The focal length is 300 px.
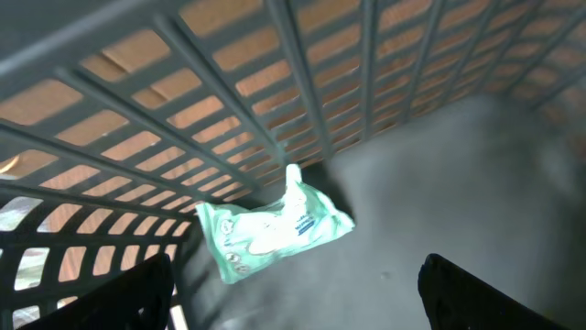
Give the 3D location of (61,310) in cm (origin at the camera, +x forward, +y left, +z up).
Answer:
(6.1, 4.8, -3.0)

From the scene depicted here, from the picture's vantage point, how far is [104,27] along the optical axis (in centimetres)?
8.6

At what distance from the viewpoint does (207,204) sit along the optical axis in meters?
0.25

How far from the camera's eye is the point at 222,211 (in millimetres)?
250

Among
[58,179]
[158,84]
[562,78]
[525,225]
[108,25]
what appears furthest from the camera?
[525,225]

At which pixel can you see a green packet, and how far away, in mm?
(273, 227), 244 mm

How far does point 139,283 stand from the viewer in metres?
0.08

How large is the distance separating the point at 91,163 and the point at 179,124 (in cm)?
4.7

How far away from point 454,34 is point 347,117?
0.08 meters

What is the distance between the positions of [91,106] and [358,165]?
21.9 centimetres

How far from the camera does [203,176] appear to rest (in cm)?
20.9

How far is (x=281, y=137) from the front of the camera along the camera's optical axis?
0.20 m

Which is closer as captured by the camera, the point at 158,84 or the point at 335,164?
the point at 158,84

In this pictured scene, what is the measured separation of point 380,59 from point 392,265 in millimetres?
181

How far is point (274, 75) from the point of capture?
0.14 m

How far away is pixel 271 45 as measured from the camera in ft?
0.39

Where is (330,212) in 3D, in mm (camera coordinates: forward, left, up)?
(256, -30, -40)

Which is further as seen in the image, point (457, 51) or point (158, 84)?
point (457, 51)
